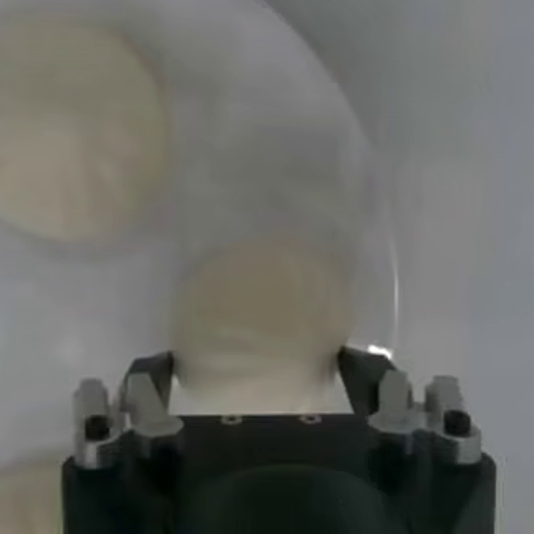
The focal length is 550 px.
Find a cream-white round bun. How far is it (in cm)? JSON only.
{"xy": [57, 106], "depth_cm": 21.8}
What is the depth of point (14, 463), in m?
0.225
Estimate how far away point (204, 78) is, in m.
0.236
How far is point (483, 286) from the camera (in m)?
0.301
